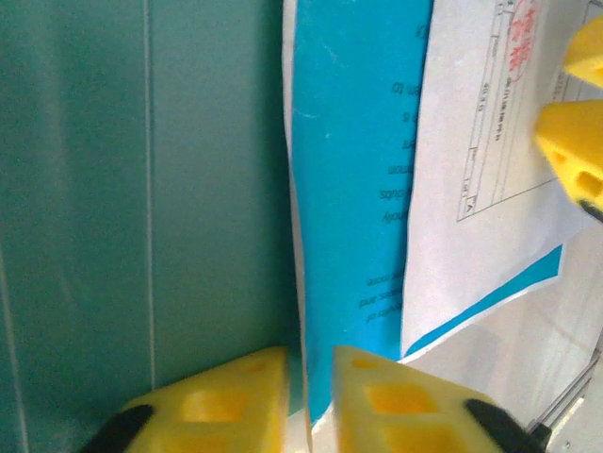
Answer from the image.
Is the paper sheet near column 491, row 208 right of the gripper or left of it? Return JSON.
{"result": "right"}
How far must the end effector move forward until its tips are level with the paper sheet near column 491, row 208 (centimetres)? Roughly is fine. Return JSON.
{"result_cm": 6}
